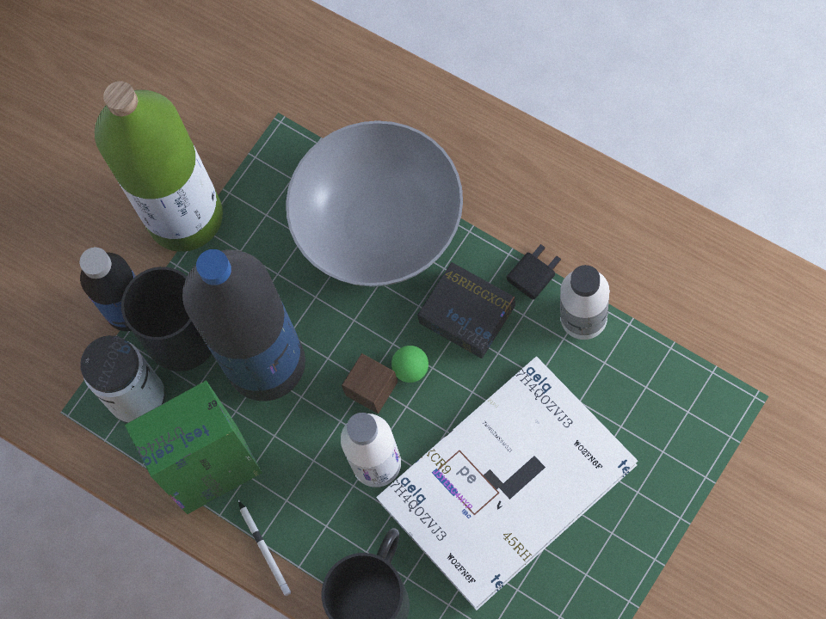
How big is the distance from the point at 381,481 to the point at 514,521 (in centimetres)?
14.6

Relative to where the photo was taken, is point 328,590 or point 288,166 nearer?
point 328,590

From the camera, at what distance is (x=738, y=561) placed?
1.80 m

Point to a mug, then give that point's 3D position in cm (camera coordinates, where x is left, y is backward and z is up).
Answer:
(163, 316), at (27.6, -193.3, -0.8)

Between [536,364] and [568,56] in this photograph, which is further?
[568,56]

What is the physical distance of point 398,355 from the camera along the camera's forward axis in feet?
6.12

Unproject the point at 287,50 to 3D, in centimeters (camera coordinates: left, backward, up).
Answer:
(14.6, -203.4, 30.2)

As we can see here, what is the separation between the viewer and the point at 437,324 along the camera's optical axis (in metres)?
1.88

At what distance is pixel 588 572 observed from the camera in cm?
180.9

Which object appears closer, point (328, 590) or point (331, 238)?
point (328, 590)

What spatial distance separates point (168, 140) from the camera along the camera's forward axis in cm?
173.8

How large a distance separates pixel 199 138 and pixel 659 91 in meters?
1.00

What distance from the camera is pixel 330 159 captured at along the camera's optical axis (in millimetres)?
1947

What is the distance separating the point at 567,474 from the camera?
1825 mm

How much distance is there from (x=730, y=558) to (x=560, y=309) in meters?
0.31

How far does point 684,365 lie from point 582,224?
19.6 cm

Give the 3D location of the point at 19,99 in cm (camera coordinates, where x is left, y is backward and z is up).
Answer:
(46.0, -204.1, 24.6)

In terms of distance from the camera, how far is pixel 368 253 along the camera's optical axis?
1.94m
